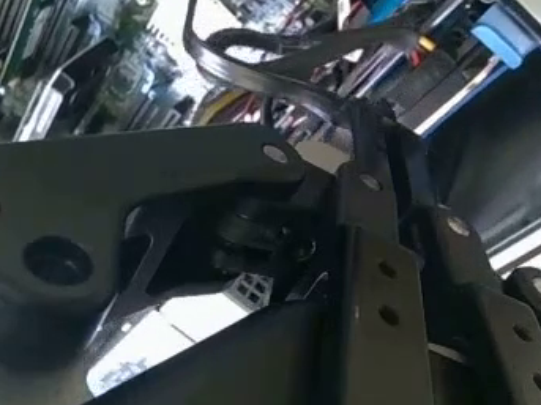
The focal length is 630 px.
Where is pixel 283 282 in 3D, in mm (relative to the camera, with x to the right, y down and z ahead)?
(3, 14, 113)

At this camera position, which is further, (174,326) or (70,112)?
(70,112)

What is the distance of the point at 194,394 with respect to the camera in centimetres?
7.2

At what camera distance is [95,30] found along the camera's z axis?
401 millimetres

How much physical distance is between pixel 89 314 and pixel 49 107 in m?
0.320

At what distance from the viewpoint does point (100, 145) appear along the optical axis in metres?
0.095

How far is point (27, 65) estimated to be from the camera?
42.9cm

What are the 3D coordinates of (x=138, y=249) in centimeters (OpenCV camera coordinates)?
(-1.9, 0.7, 9.8)

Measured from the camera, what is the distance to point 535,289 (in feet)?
0.365

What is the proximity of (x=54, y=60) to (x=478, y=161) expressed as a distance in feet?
0.955

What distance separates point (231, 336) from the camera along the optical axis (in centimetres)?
8.2

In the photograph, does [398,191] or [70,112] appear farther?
[70,112]

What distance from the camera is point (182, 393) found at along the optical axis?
7.1 cm

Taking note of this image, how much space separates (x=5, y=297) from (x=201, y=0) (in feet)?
1.028

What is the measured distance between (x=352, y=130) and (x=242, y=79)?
32 mm

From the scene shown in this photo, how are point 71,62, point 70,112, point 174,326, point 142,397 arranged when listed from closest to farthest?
point 142,397 → point 174,326 → point 71,62 → point 70,112

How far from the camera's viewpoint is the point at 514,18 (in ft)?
0.528

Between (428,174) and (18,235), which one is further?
(428,174)

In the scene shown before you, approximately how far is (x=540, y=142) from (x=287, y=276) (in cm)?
16.0

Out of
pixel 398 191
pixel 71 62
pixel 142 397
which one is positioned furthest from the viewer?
pixel 71 62

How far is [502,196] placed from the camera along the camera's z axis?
9.02 inches

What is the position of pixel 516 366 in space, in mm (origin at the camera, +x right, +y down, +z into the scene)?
(33, 22, 83)

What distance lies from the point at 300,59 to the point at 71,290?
105 mm
